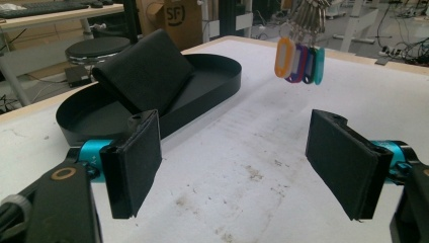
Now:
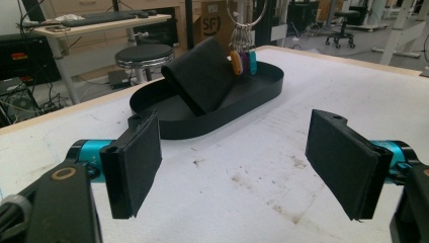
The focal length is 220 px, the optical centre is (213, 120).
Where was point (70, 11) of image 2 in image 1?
[7, 0]
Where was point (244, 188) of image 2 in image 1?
[190, 214]
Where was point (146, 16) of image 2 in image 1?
[100, 6]
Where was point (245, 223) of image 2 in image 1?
out of view
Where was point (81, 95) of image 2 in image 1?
[33, 96]
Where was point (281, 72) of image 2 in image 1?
[239, 66]
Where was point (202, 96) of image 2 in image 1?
[148, 100]
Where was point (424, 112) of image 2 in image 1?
[380, 104]
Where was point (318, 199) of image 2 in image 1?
[274, 220]
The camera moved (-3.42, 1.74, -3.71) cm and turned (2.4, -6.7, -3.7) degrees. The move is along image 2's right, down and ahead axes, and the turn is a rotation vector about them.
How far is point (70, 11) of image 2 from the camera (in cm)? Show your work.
Same point in image 1: (7, 0)
Lens distortion: small
With the camera's turn undone = (7, 0) rotated by (-2.4, 6.7, 3.7) degrees = (61, 11)
Shift in x = 61 - 70 = -9 px, too small to triangulate
Estimated depth ≈ 200.9 cm
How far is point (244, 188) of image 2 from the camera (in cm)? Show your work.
Same point in image 1: (190, 214)
Lens distortion: small
With the camera's turn undone = (190, 214) rotated by (-2.4, 6.7, 3.7) degrees = (209, 224)
Shift in y = 224 - 188 = 36 px
Pixels from centre = 224 - 120 = 104 px
Depth = (focal length * move down - pixels from centre * move ahead) / shift = (220 * 1.74 - 104 * (-3.71)) / 36 = (382.8 - (-385.84)) / 36 = 768.64 / 36 = 21.4 cm
